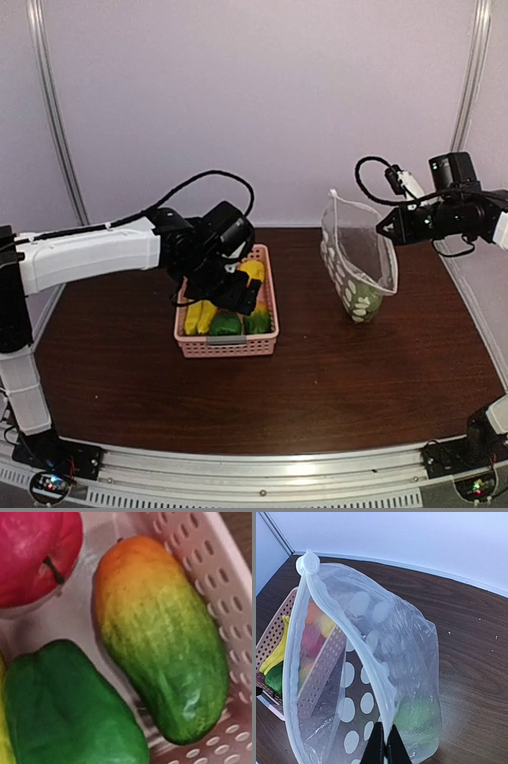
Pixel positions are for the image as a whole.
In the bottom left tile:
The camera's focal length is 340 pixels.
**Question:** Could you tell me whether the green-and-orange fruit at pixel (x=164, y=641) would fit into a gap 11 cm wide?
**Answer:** Yes.

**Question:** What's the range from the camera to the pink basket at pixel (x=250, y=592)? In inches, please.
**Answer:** I'd estimate 5.6 in.

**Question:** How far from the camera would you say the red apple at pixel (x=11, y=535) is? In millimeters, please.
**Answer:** 149 mm from the camera.

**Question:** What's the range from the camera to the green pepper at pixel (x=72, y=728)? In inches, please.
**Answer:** Close to 6.1 in.

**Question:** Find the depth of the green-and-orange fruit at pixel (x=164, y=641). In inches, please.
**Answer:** 6.7 in, roughly.

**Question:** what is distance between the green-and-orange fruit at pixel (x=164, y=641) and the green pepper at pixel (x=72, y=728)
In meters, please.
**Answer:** ~0.062 m

